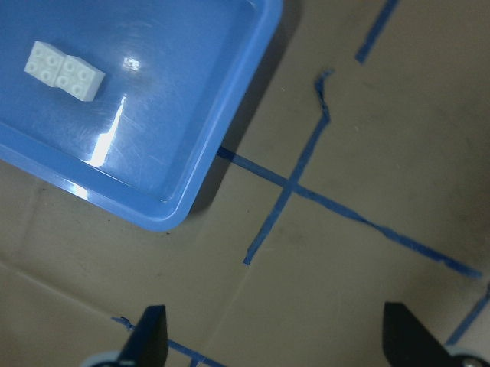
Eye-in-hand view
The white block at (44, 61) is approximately 3.2 cm in width.
